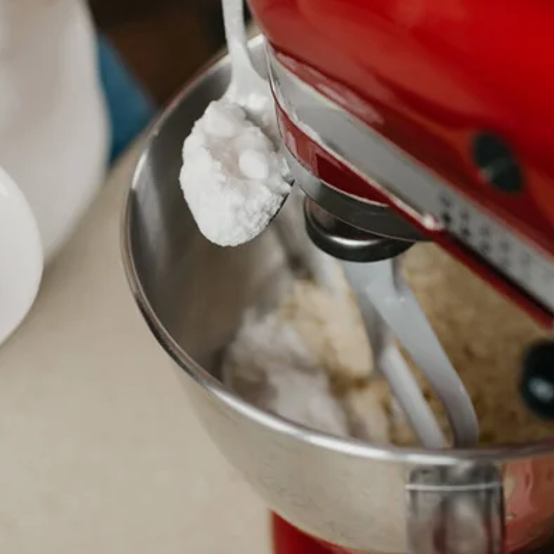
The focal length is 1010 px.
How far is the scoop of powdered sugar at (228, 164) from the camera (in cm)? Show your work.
Edge pixels: (188, 135), (270, 222)
Real size ≈ 4.9 cm
Size in pixels = √((270 - 188)² + (222 - 135)²) = 120 px
Distance from the camera = focal length × real size / size in pixels = 1010 × 4.9 / 120 = 41.2 cm
